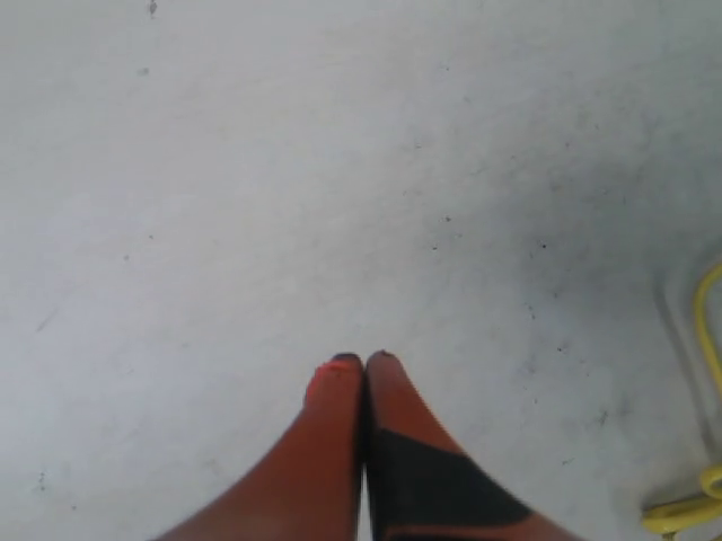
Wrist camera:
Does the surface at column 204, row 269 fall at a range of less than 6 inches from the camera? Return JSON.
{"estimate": false}

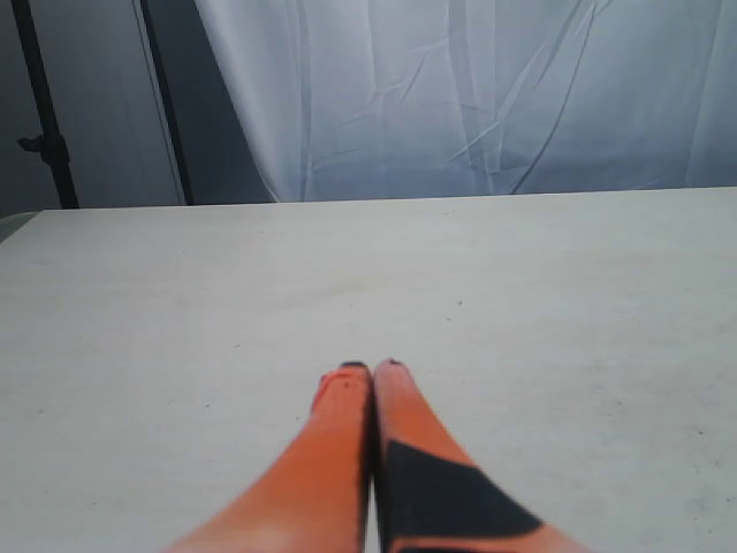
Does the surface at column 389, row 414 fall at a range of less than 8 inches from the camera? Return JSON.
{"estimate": true}

